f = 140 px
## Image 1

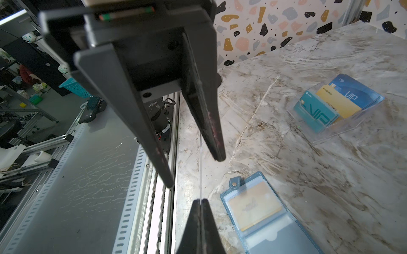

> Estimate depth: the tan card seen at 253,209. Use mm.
276
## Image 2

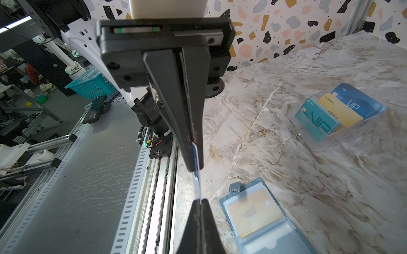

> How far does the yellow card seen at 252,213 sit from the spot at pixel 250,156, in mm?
122
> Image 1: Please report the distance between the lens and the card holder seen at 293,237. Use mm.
233
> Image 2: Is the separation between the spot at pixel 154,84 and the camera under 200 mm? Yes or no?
Yes.
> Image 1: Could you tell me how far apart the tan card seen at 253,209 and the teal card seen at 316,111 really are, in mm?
244
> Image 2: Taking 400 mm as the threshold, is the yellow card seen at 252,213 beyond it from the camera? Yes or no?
No.
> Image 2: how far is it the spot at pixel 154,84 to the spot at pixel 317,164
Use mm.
362
